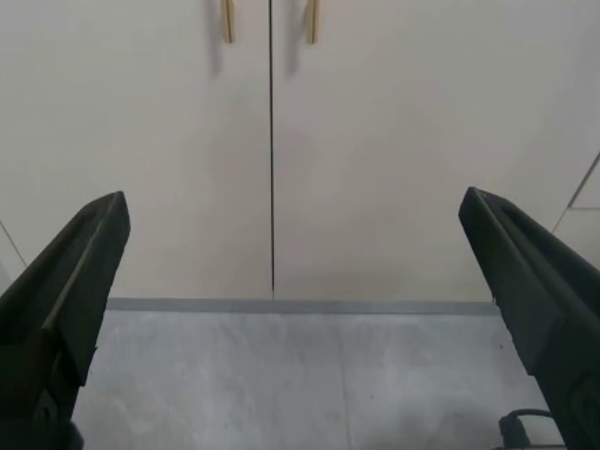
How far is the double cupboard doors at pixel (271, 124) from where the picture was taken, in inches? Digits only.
21.0
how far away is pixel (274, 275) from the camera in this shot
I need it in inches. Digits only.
28.8
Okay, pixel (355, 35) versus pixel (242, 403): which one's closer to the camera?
pixel (355, 35)
